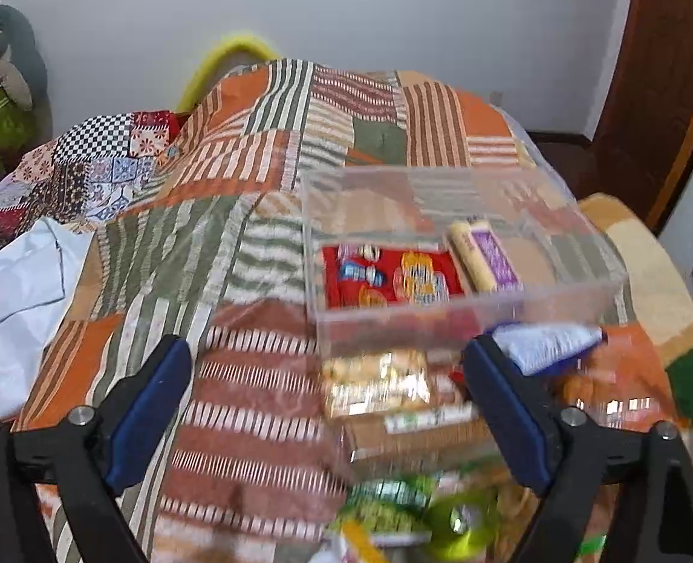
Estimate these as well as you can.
Q1. Measure point (529, 200) to point (221, 264), straight line. Answer in cm. Reply in plain English.
A1. It's about 32.1 centimetres.

Q2. Measure point (199, 237) to point (461, 333), straight line. Answer in cm. Reply in plain English.
A2. It's about 24.3 centimetres.

Q3. Measure point (329, 282) to point (406, 25), straight line. Answer in cm. Reply in plain English.
A3. It's about 152.7 centimetres.

Q4. What's the depth of point (529, 200) in this frame? Answer in cm. Reply in plain English.
A4. Roughly 36.2 centimetres.

Q5. Is it point (461, 333) or point (221, 264) that's farther from the camera? Reply in plain English.
A5. Point (221, 264), by depth.

Q6. Say which is nearer to the lens: point (199, 237) or point (406, 25). Reply in plain English.
A6. Should be point (199, 237).

